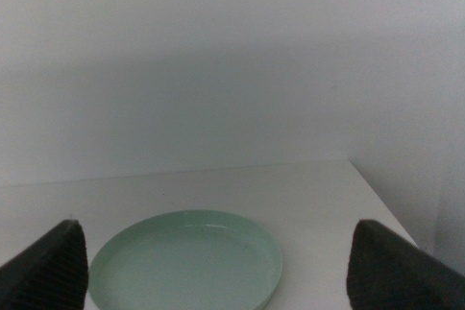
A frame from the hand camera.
how much further does the gripper need to advance to be level with the green bowl near (193, 260)
=> 11.1 in
need to line up on the green bowl near (193, 260), how much each way
=> Left 0.4 in, down 8.2 in
